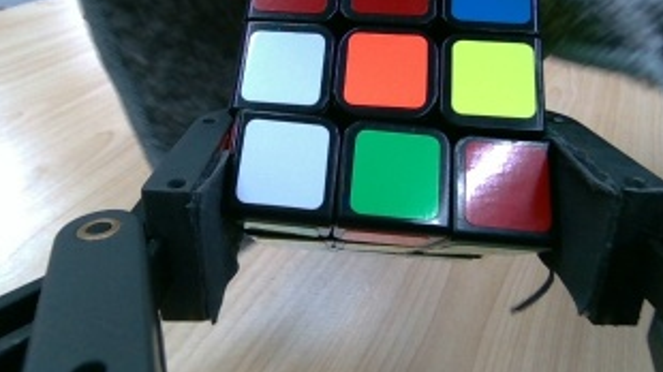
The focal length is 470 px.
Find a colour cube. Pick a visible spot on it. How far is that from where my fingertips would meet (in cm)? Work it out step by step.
Where the fingertips would meet: at (372, 163), depth ≈ 11.4 cm
Colour cube: at (392, 146), depth ≈ 8.5 cm
Forward = object depth - fingertip depth = 8.5 - 11.4 = -2.9 cm
Right of the fingertips ≈ 0.1 cm
Down from the fingertips ≈ -0.5 cm
Distance = √(forward² + right² + down²) = √((-2.9)² + 0.1² + (-0.5)²) = 2.9 cm
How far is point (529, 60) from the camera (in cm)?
8.8
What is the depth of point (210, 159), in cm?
8.2
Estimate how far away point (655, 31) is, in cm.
10.1
